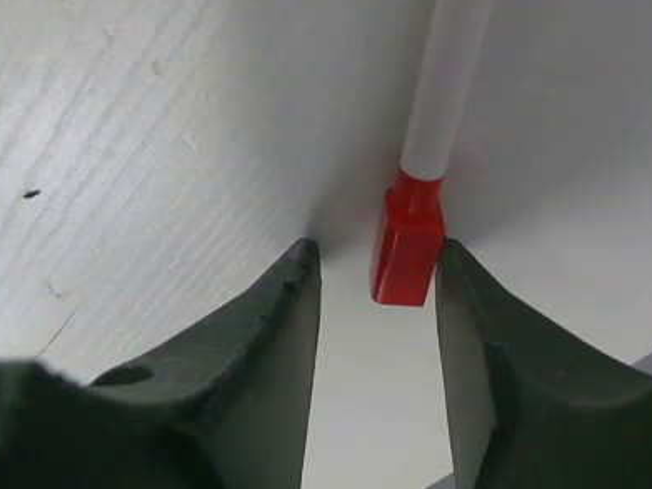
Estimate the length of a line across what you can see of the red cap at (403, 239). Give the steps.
Real size ≈ 1.3 cm
Opposite edges: (379, 235), (441, 247)
Size in the image = √((441 - 379)² + (247 - 235)²) = 63 px
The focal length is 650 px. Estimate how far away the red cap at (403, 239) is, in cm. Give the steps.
Depth = focal length × real size / size in the image = 650 × 1.3 / 63 = 13.4 cm
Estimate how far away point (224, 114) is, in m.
0.13
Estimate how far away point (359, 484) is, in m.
0.22
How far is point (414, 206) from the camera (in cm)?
13.4
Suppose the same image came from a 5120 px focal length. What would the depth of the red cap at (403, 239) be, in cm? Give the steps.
Depth = focal length × real size / size in the image = 5120 × 1.3 / 63 = 105.7 cm
